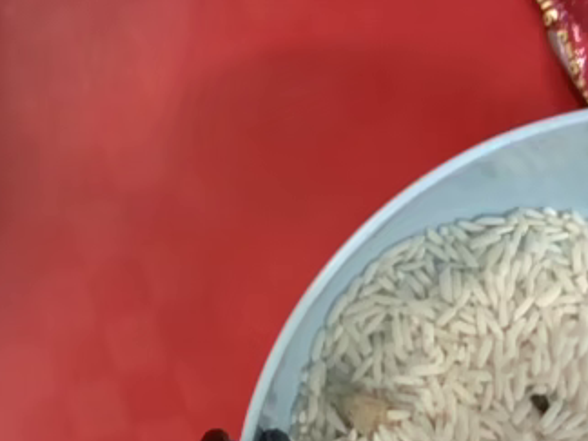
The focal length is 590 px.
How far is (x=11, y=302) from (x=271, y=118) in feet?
0.23

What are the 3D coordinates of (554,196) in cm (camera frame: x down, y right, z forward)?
(-0.5, 5.2, 12.3)

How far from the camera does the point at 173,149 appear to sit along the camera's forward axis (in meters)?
0.12

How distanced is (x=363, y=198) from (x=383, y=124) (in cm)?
1.6

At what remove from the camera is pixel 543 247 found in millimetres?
127

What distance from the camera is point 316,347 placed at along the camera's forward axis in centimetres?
11.8

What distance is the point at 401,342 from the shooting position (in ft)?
0.40

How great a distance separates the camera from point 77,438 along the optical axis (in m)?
0.12

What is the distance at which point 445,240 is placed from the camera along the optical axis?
12.3 cm

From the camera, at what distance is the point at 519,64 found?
0.13 meters

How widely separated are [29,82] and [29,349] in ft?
0.19

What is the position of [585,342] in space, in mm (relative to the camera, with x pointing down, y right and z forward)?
(26, 60, 127)

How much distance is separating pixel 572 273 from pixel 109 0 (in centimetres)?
11.2

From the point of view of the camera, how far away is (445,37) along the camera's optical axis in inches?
5.04

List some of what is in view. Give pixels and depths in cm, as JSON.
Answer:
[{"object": "pale blue bowl", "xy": [521, 389], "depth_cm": 12.5}]
